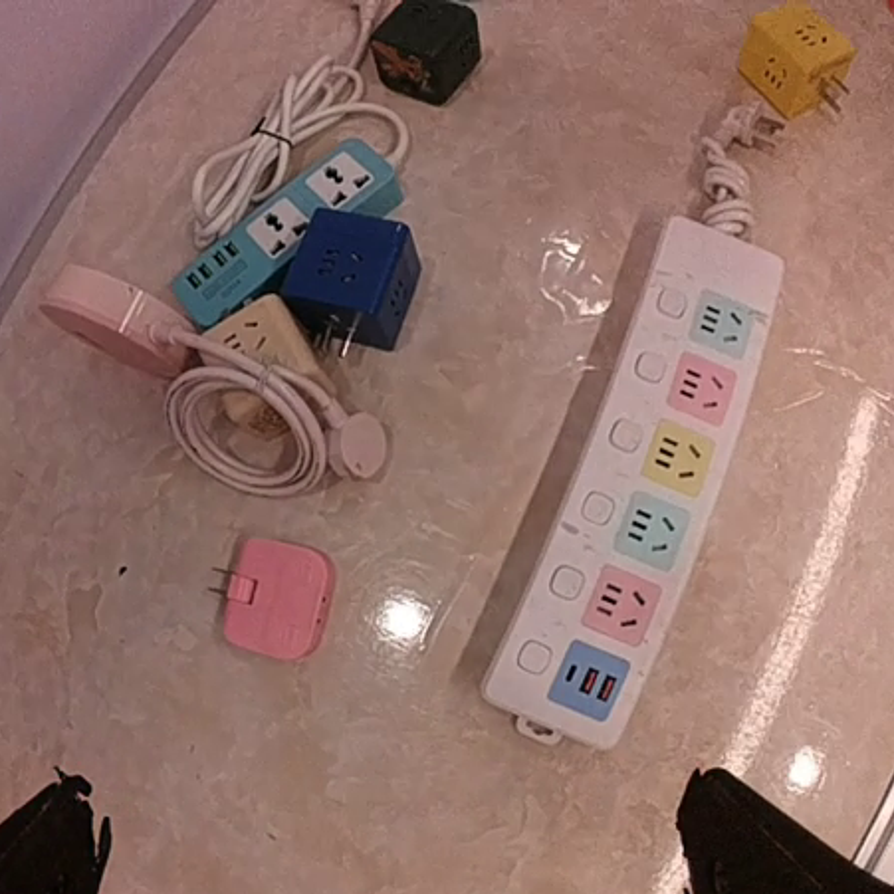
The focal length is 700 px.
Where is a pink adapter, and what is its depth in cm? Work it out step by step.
Location: (280, 585)
Edges: (255, 653), (285, 544)
Size in the image = √((285 - 255)² + (653 - 544)²) = 113 px
Physical size ≈ 6.5 cm
Depth = focal length · physical size / size in the image = 700 · 6.5 / 113 = 40.3 cm
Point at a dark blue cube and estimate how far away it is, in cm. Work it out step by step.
Location: (349, 282)
Edges: (296, 257), (410, 295)
Size in the image = √((410 - 296)² + (295 - 257)²) = 120 px
Physical size ≈ 7.0 cm
Depth = focal length · physical size / size in the image = 700 · 7.0 / 120 = 40.8 cm
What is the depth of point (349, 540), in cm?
40.6
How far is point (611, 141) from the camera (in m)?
0.42
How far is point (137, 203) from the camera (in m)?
0.49
